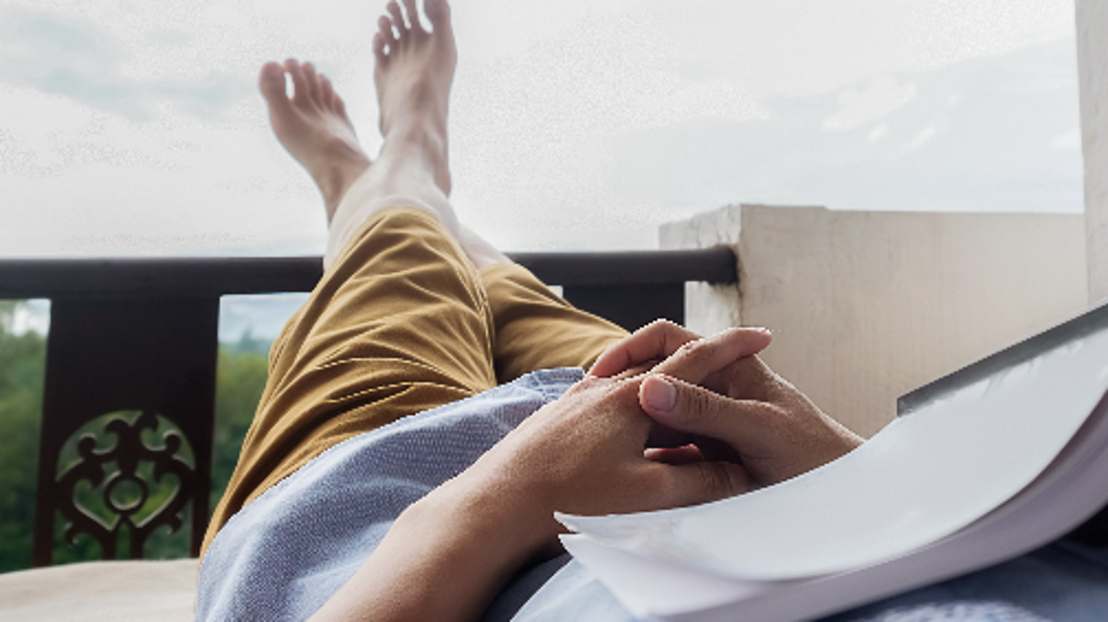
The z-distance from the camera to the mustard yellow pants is 71.4 cm.
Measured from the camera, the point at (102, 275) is 100.7 cm away.
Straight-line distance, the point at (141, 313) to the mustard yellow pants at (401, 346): 45.6 cm.
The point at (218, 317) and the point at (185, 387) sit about 7.7 cm from each other.
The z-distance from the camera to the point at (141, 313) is 104.3 cm.
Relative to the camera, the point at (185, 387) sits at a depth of 104.7 cm.
